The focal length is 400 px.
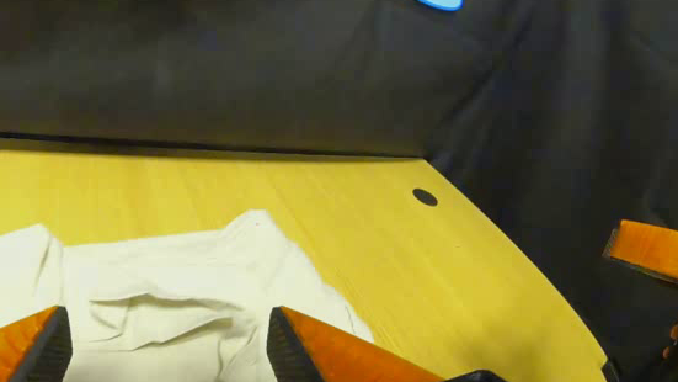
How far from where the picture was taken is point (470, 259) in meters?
0.638

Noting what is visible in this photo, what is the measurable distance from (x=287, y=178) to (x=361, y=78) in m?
0.209

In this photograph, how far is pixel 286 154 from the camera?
0.661 metres

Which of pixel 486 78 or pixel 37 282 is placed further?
pixel 486 78

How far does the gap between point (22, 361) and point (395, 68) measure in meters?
0.647

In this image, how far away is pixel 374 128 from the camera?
2.335 ft

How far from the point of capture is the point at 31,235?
27.3 cm

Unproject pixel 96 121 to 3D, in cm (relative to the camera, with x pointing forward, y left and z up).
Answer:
(39.9, 28.7, 9.4)

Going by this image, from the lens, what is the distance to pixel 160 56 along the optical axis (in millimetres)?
381

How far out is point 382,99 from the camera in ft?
2.176

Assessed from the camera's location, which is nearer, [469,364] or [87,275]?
[87,275]

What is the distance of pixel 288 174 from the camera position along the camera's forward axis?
0.608 m

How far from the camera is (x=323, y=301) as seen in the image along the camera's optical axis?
1.330 ft

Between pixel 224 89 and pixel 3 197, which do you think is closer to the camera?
pixel 3 197

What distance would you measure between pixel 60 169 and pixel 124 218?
119mm

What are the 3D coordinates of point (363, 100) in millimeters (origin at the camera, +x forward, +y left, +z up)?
(637, -46, 163)

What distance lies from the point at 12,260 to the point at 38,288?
40 millimetres
